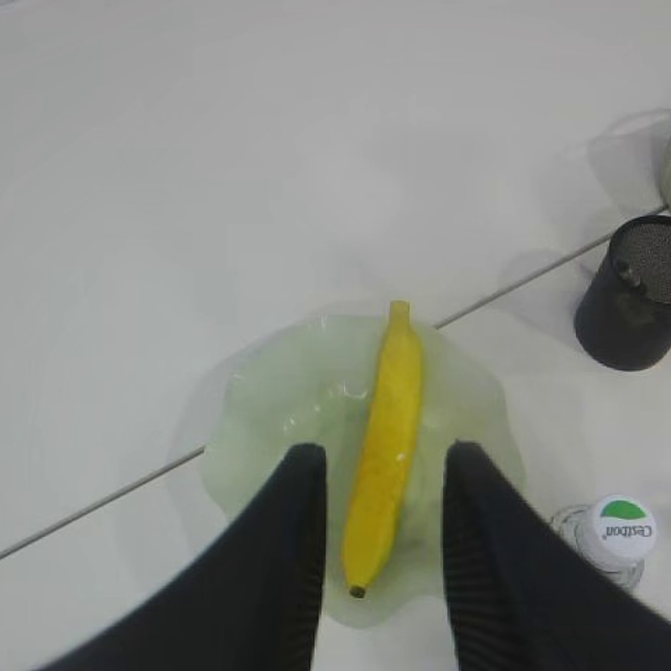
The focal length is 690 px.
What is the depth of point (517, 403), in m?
0.555
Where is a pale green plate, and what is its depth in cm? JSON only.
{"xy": [302, 390], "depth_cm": 53.4}
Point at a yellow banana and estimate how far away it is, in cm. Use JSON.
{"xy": [392, 432], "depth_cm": 50.0}
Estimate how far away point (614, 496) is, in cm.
33.9
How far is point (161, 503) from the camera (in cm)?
51.0
